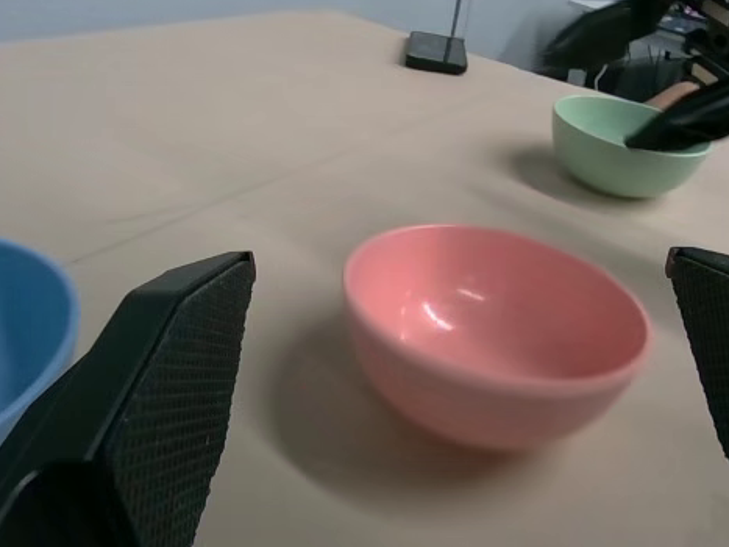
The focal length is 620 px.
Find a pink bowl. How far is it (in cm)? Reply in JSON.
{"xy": [498, 328], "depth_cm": 30.8}
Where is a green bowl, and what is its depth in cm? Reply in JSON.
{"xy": [611, 164], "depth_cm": 47.0}
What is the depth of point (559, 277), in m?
0.301
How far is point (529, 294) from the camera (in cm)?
30.8
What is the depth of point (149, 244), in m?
0.352
